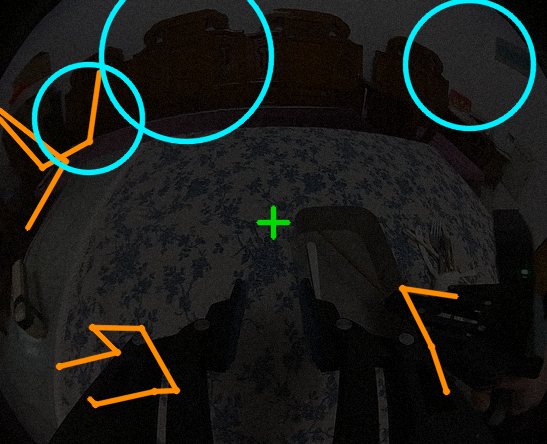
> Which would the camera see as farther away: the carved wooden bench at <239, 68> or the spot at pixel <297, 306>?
The carved wooden bench at <239, 68>
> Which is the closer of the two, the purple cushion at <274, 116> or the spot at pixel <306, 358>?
The spot at pixel <306, 358>
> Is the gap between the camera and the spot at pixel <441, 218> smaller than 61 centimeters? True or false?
True
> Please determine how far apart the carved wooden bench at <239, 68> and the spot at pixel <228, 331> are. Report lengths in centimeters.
Approximately 127.9 centimeters
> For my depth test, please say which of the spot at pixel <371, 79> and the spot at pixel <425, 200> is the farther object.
The spot at pixel <371, 79>
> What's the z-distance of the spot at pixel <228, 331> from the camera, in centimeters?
Approximately 7.9 centimeters
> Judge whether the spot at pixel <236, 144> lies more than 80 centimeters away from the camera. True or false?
False
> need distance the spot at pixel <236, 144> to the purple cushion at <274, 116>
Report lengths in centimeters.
Approximately 53.5 centimeters
